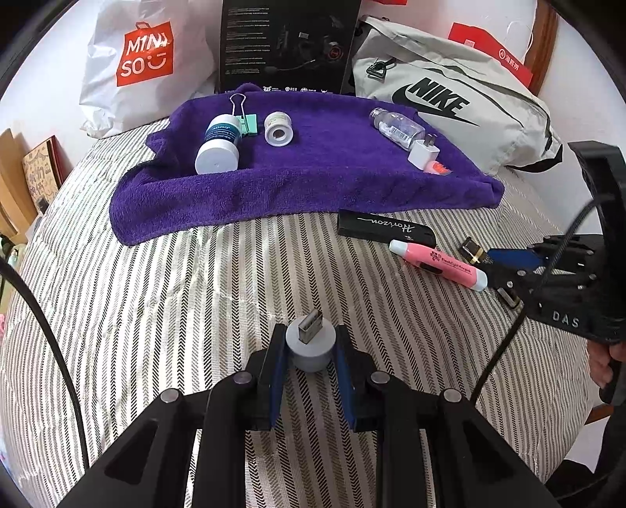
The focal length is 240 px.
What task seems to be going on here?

Someone seems to be using hand-held grippers to pick up and move small items on a striped cover.

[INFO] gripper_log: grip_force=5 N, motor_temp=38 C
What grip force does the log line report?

The log line reports a grip force of 5 N.

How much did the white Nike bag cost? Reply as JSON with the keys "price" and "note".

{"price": null, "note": "The photo does not show what the bag cost, so I can't tell."}

What's the range from the camera to the bed located at (176, 305) in metres?

0.126 m

Distance of the spot at (194, 315) from the lens in metres?

0.124 m

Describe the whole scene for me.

Two black grippers are working over a surface covered with striped fabric, and the nearer one has a small white and grey object between its jaws. A purple towel lies across the surface with several small items on it, including a clear bottle and a white container. Behind it are a white Miniso bag, a black box and a white Nike bag.

